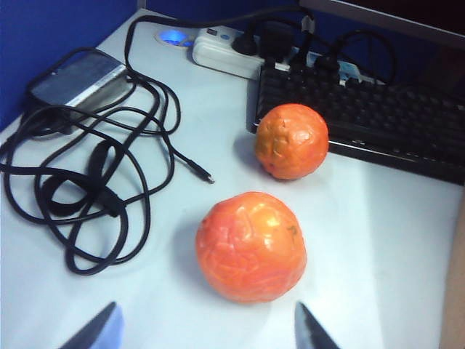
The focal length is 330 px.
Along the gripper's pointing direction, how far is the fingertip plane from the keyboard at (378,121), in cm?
Around 33.6 cm.

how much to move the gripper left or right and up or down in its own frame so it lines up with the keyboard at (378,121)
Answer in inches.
7.2 in right; 2.5 in down.

